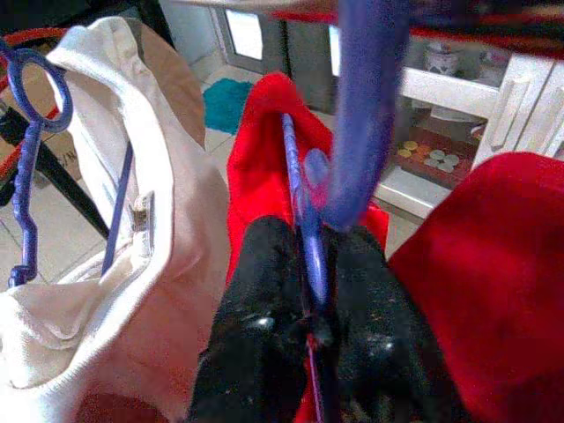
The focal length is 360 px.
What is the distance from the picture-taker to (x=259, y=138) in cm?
13.8

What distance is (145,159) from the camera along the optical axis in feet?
0.752

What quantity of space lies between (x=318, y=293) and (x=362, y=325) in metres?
0.015

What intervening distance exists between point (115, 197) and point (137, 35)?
5.01 inches

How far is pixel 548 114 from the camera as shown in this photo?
0.595 meters

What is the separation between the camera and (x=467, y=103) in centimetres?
73.1

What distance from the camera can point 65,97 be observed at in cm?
20.8

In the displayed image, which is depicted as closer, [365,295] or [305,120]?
[365,295]

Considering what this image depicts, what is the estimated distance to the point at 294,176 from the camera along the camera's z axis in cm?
10.9

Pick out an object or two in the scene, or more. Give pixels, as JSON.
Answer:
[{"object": "purple hanger", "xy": [304, 221]}]

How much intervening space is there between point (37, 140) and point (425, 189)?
95.9cm

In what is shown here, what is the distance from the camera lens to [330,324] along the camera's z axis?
0.221 feet

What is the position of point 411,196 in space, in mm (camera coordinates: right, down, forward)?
(357, -30, 987)

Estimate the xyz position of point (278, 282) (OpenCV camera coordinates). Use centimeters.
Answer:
(-0.1, 1.4, 6.7)

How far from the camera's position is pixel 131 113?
0.759ft

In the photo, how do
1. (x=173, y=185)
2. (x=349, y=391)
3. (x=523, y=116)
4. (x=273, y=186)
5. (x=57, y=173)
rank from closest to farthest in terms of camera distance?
1. (x=349, y=391)
2. (x=273, y=186)
3. (x=173, y=185)
4. (x=57, y=173)
5. (x=523, y=116)

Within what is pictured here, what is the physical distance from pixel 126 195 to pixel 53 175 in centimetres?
28.2

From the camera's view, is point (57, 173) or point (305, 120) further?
point (57, 173)
